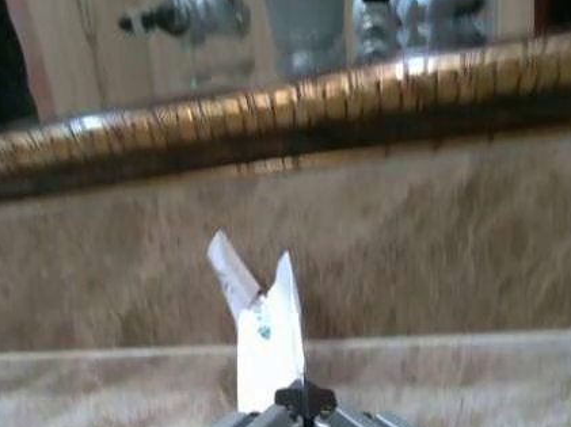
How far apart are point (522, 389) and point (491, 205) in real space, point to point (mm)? 107 mm.
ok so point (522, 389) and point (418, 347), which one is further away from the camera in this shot Point (418, 347).
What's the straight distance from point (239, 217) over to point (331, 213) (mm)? 80 mm.
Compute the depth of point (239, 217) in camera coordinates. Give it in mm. 382 mm.
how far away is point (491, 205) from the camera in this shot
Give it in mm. 344 mm.
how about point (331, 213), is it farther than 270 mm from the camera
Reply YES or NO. YES.
